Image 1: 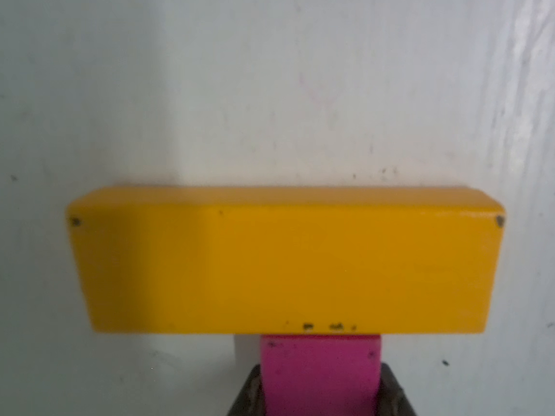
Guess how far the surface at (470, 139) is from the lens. Approx. 7 cm.
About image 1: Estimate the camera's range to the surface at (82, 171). Approx. 9 cm.
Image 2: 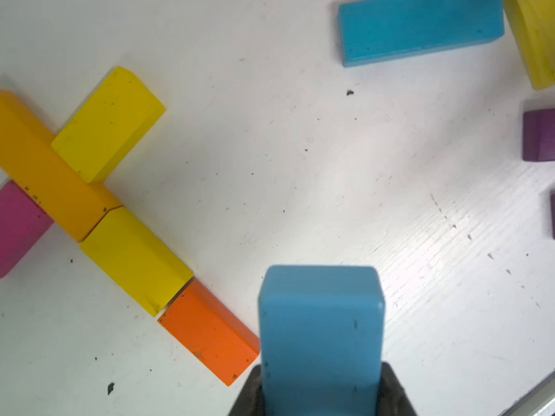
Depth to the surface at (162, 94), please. Approx. 21 cm.
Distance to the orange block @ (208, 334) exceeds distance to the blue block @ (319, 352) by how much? Approx. 14 cm.
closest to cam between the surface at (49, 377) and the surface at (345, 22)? The surface at (345, 22).
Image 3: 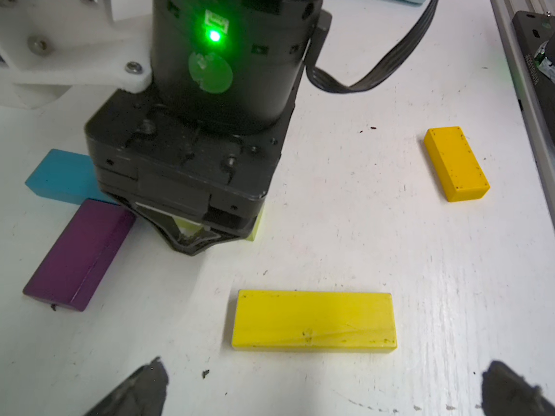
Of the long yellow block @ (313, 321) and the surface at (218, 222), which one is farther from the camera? The long yellow block @ (313, 321).
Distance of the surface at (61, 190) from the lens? Approx. 23 cm.
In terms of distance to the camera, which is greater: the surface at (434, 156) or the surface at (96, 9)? The surface at (434, 156).
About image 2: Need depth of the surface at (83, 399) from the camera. Approx. 25 cm.
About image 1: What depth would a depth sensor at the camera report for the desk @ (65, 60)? Approx. 8 cm.
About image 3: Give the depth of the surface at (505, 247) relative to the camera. Approx. 21 cm.
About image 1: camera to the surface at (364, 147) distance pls Approx. 7 cm.
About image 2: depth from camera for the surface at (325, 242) Approx. 21 cm.
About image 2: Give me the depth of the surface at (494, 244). Approx. 19 cm.
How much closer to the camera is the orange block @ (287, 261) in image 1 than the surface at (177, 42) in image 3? 4 cm.
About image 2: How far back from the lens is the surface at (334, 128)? Approx. 20 cm.
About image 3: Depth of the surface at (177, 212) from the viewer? Approx. 14 cm.
